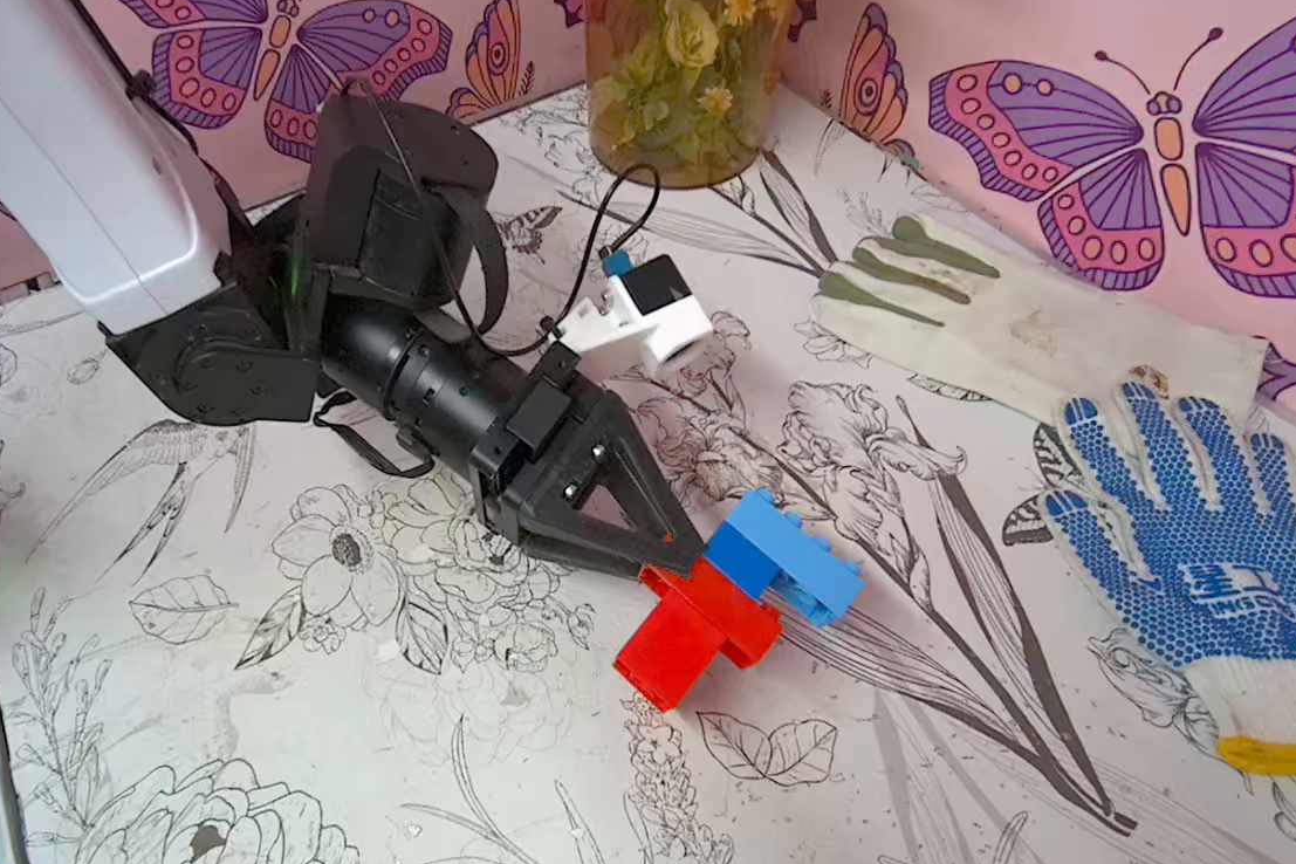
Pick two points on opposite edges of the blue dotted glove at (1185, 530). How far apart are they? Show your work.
Physical size ≈ 21.6 cm
Edge pixels: (1129, 383), (1277, 773)
Size in pixels = √((1277 − 1129)² + (773 − 383)²) = 417 px
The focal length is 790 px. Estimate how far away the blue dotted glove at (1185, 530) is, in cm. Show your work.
Distance = focal length × physical size ÷ size in pixels = 790 × 21.6 ÷ 417 = 40.9 cm
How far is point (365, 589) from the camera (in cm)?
43.2
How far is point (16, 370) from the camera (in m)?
0.534
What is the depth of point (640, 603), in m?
0.422
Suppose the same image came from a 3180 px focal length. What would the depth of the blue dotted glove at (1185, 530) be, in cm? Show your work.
Distance = focal length × physical size ÷ size in pixels = 3180 × 21.6 ÷ 417 = 164.7 cm
